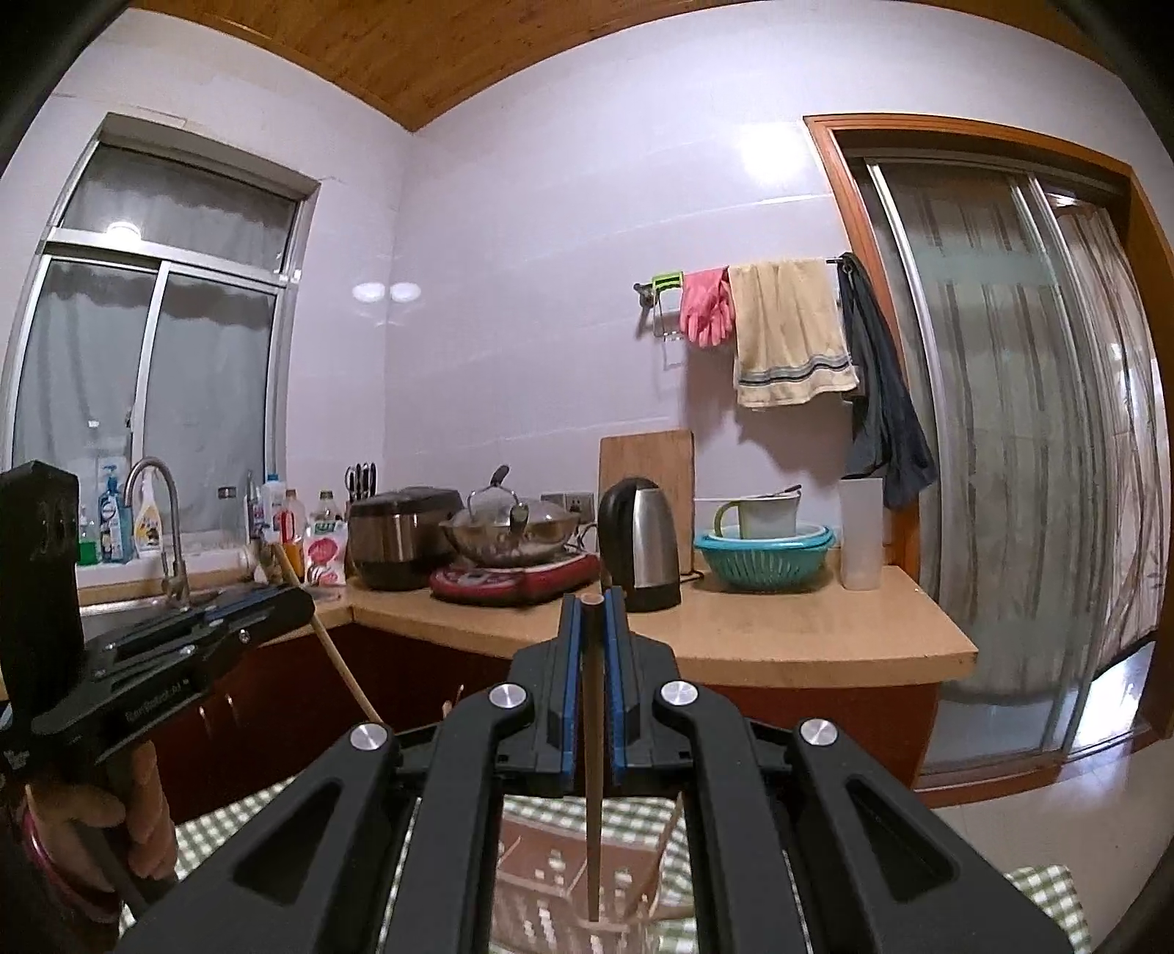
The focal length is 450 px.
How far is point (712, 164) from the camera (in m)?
1.035
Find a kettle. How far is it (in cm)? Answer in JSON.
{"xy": [637, 538], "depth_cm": 75.6}
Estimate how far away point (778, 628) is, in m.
0.604
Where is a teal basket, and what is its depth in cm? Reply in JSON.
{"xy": [748, 564], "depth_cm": 79.5}
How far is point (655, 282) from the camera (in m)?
1.052
